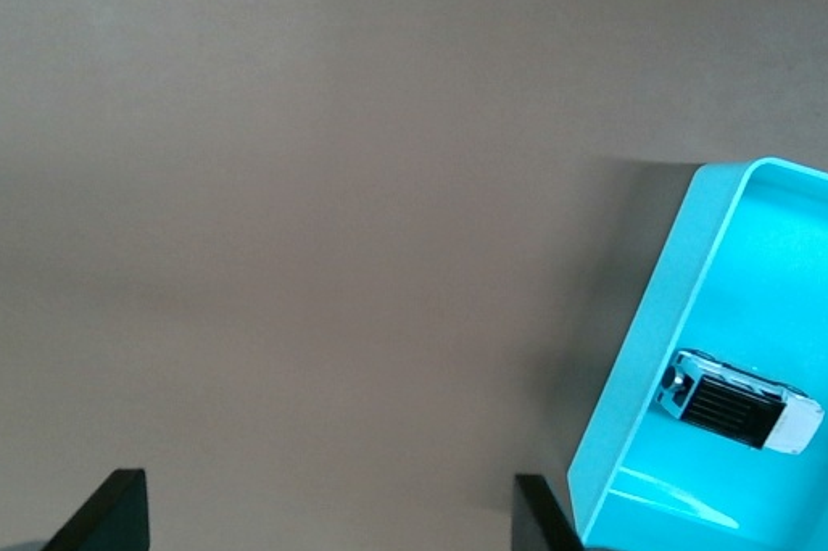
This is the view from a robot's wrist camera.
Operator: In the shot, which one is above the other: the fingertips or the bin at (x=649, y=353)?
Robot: The bin at (x=649, y=353)
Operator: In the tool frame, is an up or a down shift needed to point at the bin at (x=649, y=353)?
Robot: Down
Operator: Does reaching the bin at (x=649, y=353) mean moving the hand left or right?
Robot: Right
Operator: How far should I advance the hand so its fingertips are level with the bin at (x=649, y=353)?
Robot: 0.269 m
